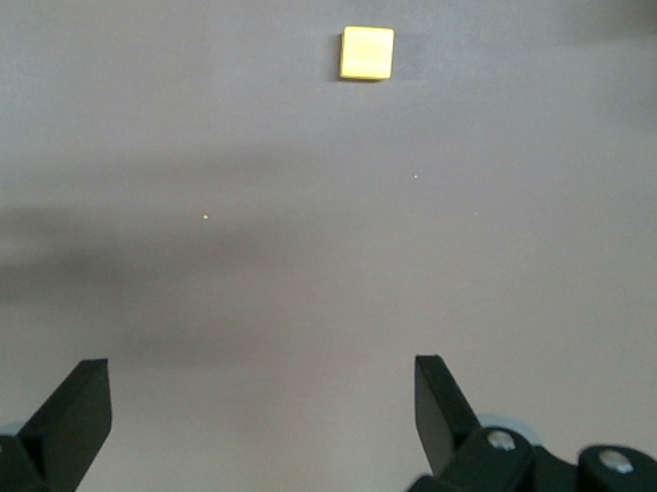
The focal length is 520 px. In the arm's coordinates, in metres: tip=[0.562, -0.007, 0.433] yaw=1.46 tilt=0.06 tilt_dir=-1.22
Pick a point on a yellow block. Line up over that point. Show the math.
Yellow block: pixel (366, 47)
Spot straight below the gripper: (305, 175)
Error right in the image ≈ 0.066 m
Error up in the image ≈ 0.137 m
Image right, in the arm's axes = (cos(yaw), sin(yaw)) = (cos(1.46), sin(1.46)) = (0.111, 0.994)
Image up, in the arm's axes = (-sin(yaw), cos(yaw)) = (-0.994, 0.111)
Move = error right × image right + error up × image up = 0.066 × (0.111, 0.994) + 0.137 × (-0.994, 0.111) = (-0.129, 0.081) m
Goal = tip + move = (0.562, -0.007) + (-0.129, 0.081) = (0.433, 0.074) m
Length of the move = √((-0.129)² + 0.081²) = 0.152 m
Lined up to begin with (within 0.02 m)? 0.152 ≥ 0.02, so no
